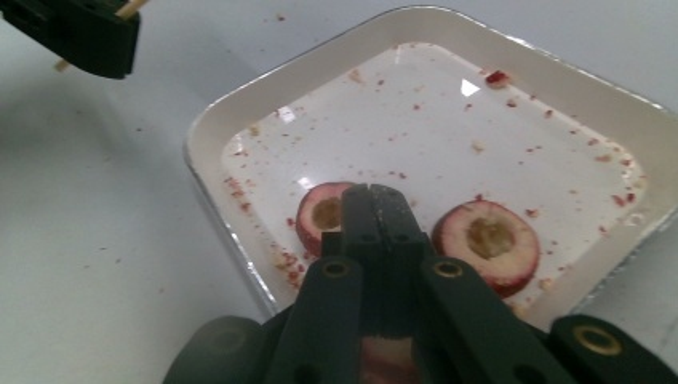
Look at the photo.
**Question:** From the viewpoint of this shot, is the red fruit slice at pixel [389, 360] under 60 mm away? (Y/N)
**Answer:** N

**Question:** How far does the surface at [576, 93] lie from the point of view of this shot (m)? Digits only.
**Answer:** 0.14

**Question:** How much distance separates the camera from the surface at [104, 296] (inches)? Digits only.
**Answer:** 5

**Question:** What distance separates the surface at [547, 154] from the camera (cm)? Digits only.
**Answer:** 14

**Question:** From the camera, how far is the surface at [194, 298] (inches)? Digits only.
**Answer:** 5

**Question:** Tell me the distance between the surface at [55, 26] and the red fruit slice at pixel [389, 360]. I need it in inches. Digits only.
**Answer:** 5

